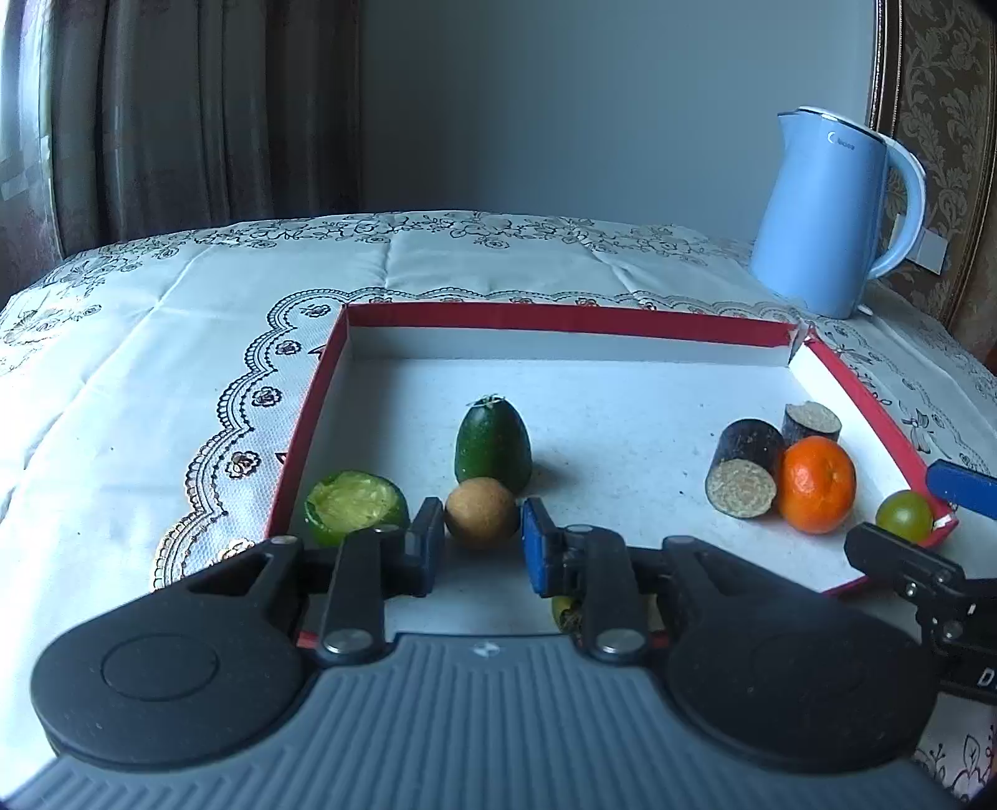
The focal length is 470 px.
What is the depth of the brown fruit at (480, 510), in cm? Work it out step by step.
True span ≈ 2.4 cm
Opposite edges: (475, 477), (487, 547)
Span in pixels = √((487 - 475)² + (547 - 477)²) = 71 px
Distance = focal length · true span / span in pixels = 470 · 2.4 / 71 = 15.9 cm
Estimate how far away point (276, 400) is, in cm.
22.9
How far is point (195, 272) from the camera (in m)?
0.356
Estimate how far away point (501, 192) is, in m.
1.077
